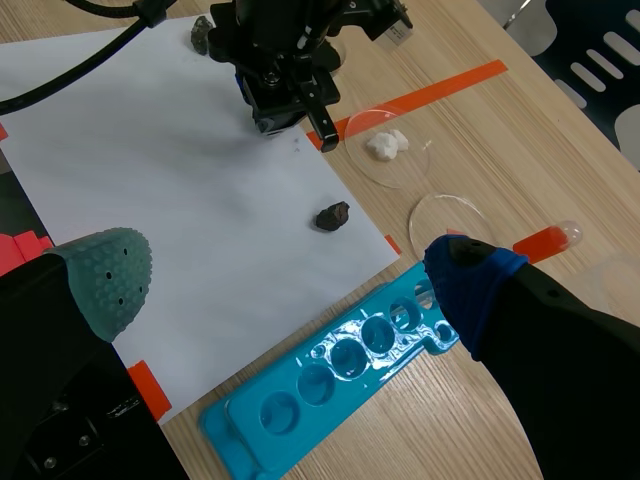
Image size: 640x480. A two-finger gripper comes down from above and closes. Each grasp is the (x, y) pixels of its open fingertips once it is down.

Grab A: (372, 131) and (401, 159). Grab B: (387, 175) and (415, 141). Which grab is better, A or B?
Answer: A

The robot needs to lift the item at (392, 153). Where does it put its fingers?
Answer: [[370, 128], [405, 163]]

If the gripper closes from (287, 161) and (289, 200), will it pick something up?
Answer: No

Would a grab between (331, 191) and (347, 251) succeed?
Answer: Yes

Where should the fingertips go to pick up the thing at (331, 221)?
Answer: [[326, 200], [334, 242]]

